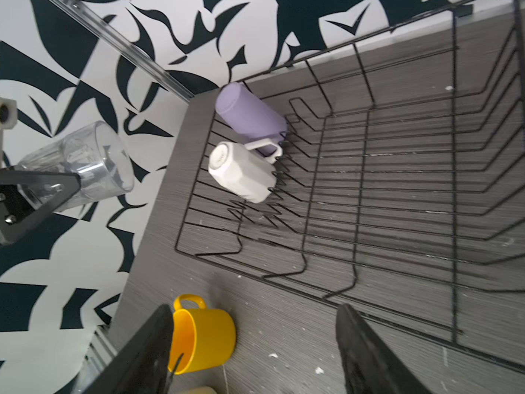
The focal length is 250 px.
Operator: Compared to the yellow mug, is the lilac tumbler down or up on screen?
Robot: up
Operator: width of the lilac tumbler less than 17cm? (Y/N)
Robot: Y
